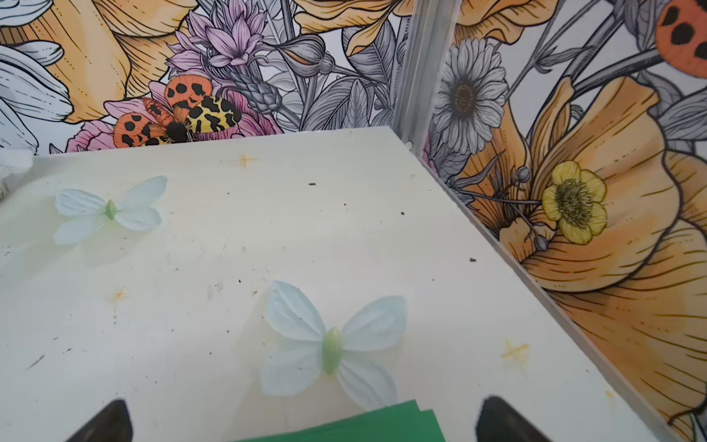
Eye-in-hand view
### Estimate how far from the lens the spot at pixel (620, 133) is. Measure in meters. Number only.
0.281

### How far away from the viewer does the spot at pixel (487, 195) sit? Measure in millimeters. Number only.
414

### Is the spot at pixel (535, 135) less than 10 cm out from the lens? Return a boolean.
False

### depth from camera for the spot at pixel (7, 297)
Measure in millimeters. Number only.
223

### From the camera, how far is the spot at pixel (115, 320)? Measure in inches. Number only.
8.9

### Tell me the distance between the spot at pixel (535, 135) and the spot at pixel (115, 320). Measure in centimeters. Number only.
37.9

